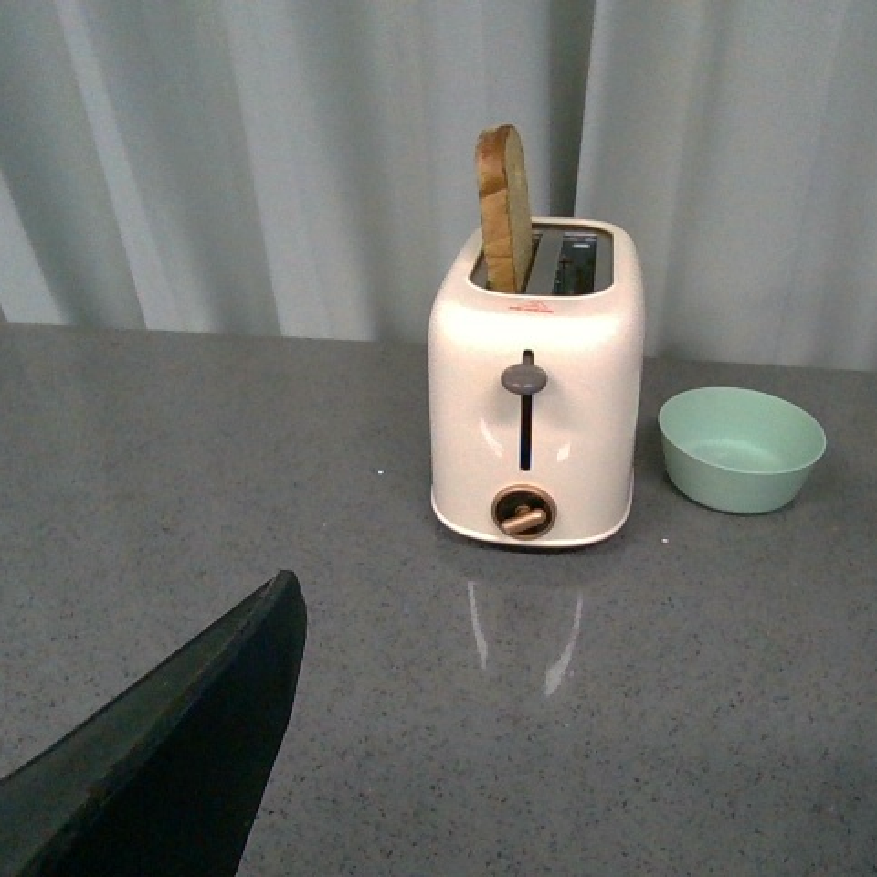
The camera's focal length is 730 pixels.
[request] Can I get the width of the mint-green bowl in centimeters? Reply in plain English.
[reply] Just about 11.5 cm.
[request] between the mint-green bowl and the toaster which is further from camera
Reply in plain English.
[reply] The more distant is the mint-green bowl.
